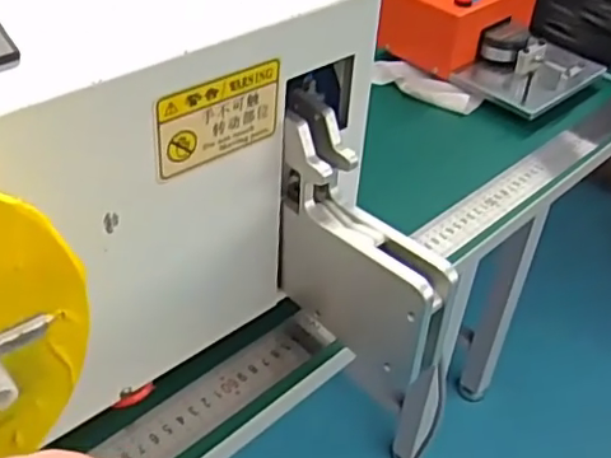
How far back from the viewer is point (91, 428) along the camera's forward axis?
45.8 centimetres

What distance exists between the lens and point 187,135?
0.386m

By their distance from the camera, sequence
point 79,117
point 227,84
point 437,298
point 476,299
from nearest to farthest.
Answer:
1. point 79,117
2. point 227,84
3. point 437,298
4. point 476,299

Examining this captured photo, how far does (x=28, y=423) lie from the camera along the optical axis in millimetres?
338

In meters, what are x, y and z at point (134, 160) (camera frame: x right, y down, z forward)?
(-0.085, -0.034, 0.370)

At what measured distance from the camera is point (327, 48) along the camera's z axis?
0.433m

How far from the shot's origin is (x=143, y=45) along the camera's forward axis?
1.154 ft

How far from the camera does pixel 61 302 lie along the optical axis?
12.48 inches

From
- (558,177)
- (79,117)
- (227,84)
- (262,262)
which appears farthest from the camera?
(558,177)

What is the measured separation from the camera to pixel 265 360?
512 mm

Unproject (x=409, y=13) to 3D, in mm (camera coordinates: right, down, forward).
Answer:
(116, -242, 827)

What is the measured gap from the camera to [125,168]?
0.370 m

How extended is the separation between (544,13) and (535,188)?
34.8 cm

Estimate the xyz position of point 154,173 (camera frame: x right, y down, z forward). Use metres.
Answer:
(-0.078, -0.029, 0.384)

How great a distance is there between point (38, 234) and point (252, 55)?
0.155 m

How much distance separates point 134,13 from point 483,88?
52.4 cm

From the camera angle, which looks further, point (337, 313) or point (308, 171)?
point (337, 313)

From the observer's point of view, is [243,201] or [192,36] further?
[243,201]

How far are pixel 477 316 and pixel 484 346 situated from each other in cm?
5.8

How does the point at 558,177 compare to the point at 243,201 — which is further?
the point at 558,177

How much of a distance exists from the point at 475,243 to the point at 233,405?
0.253m

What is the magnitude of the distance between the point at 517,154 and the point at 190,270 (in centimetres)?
43.5

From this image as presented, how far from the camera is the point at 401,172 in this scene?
83.7 centimetres
